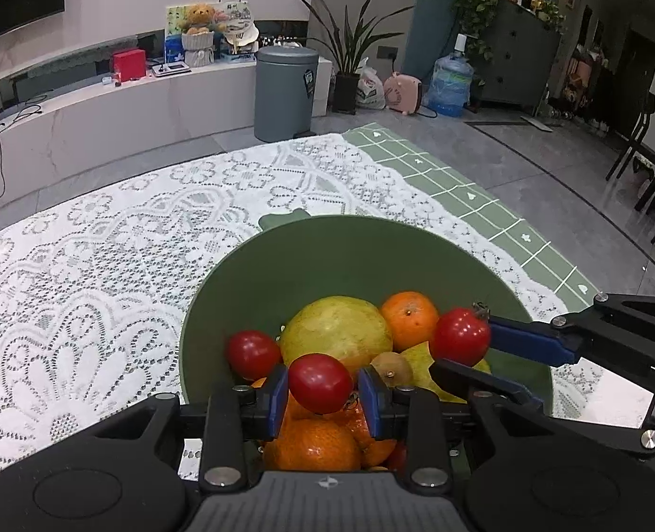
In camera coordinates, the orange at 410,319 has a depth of 221 millimetres.
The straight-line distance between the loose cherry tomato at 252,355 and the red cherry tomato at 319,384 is 65 millimetres.
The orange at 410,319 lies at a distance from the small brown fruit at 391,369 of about 58 millimetres.
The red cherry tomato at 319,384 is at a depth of 142 millimetres.
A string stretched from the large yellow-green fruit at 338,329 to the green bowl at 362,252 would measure 68 millimetres.
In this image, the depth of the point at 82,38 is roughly 972 millimetres.
